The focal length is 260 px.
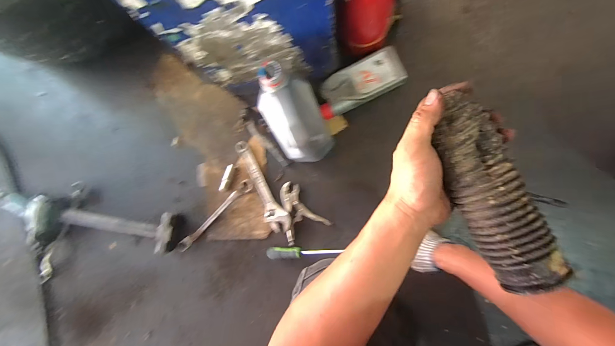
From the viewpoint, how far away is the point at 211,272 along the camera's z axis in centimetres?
80.6

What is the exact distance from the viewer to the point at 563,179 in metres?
0.672

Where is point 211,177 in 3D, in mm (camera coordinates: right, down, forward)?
(-291, 14, 795)

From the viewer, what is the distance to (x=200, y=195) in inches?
30.66

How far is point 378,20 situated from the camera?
0.626 meters

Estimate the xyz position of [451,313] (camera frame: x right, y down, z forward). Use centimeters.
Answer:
(39.1, 38.1, 71.1)

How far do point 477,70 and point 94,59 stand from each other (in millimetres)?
1088

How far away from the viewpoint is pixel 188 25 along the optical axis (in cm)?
44.0

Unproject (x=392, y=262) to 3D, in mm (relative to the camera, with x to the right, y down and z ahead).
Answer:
(93, 98, 288)

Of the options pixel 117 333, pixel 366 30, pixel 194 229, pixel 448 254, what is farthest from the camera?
pixel 117 333

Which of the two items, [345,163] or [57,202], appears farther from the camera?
[57,202]

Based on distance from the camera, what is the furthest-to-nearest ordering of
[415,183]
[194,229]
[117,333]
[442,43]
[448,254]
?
[117,333]
[194,229]
[442,43]
[448,254]
[415,183]

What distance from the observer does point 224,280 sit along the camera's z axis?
81.2cm

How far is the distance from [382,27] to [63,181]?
3.653 feet

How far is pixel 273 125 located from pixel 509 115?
2.087ft

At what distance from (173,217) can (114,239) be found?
0.276 metres

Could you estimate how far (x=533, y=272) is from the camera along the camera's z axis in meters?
0.244

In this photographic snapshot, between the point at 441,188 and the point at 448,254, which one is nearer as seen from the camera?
the point at 441,188

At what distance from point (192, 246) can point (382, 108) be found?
2.306 ft

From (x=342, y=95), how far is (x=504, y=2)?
0.489 meters

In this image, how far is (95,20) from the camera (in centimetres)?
71.7

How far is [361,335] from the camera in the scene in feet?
0.983

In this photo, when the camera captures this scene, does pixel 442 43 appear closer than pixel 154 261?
Yes
